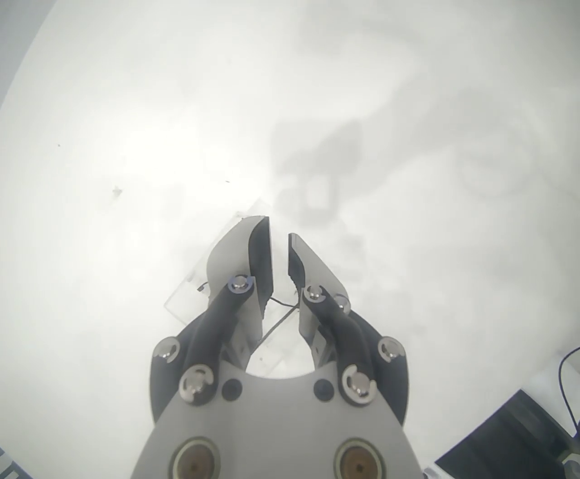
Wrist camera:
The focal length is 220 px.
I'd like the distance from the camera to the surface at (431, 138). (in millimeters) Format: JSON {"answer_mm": 165}
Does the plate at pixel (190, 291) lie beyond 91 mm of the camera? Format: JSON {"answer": true}
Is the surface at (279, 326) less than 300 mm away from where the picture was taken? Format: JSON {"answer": true}
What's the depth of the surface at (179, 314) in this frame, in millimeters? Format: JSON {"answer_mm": 208}
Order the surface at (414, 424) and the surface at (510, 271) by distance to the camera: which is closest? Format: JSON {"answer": "surface at (510, 271)"}
